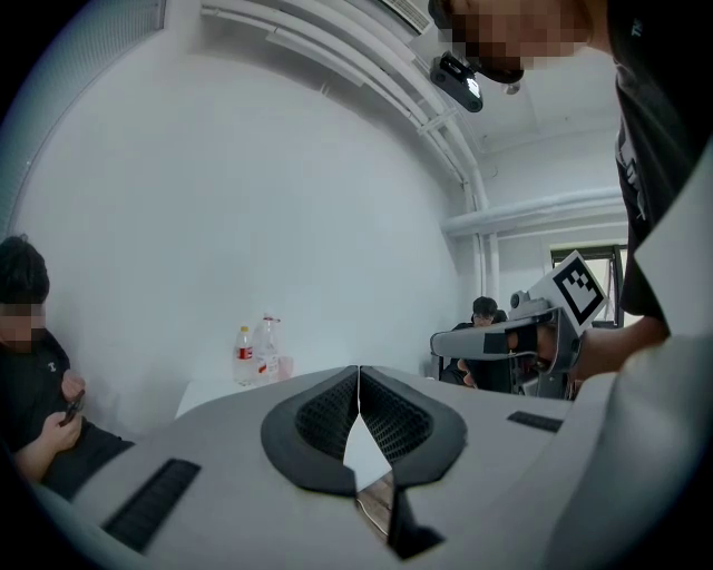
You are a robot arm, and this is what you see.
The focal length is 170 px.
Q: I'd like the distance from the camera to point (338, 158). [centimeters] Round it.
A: Around 95 cm.
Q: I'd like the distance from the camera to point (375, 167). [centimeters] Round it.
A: Around 117 cm.
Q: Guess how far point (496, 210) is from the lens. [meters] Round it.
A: Around 1.35 m.
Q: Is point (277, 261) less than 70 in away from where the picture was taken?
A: Yes.
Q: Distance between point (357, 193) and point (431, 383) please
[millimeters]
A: Around 1163 mm.
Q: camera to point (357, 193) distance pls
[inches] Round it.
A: Around 41 in.
